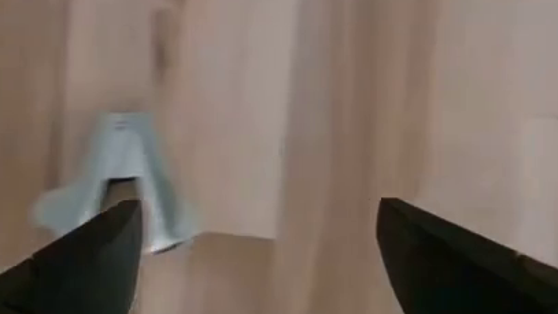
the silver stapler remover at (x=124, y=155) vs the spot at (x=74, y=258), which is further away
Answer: The silver stapler remover at (x=124, y=155).
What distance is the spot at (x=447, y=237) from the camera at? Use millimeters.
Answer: About 86 mm.
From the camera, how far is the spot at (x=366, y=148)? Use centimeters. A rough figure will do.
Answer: About 17 cm.
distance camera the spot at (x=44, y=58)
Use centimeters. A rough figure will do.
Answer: About 17 cm.
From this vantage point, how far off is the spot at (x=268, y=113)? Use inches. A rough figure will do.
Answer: About 7 in.
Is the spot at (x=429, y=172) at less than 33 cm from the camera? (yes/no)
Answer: Yes.
